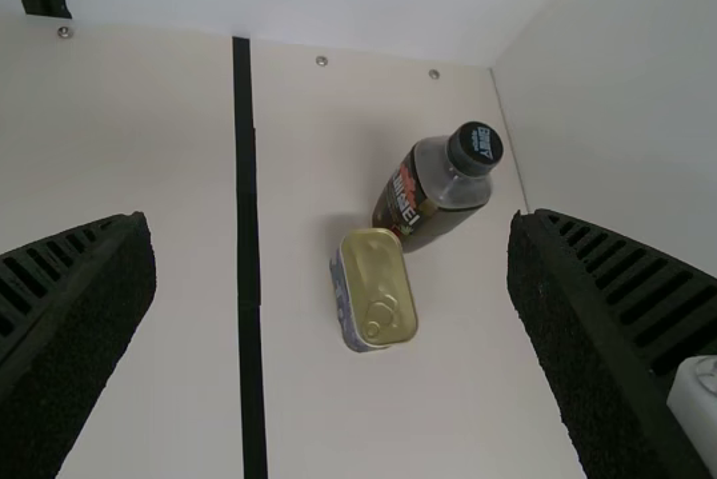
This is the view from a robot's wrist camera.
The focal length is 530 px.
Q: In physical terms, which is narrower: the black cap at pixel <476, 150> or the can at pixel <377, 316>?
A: The black cap.
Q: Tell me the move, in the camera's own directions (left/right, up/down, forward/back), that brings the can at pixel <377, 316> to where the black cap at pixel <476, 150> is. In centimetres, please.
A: 7.2 centimeters right, then 13.3 centimeters up, then 4.5 centimeters back.
